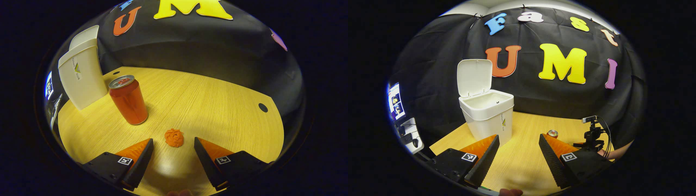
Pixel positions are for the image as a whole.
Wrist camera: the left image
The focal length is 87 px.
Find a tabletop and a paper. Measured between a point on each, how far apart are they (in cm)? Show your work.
Tabletop: pixel (212, 103), depth ≈ 23.9 cm
Paper: pixel (174, 137), depth ≈ 14.5 cm
Difference across the image ≈ 12.9 cm
Depth difference = 23.9 − 14.5 = 9.4 cm
Distance = √(difference across the image² + depth difference²) = √(12.9² + 9.4²) = 16.0 cm
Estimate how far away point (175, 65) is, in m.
0.408
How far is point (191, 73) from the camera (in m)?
0.407
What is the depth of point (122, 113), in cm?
15.6
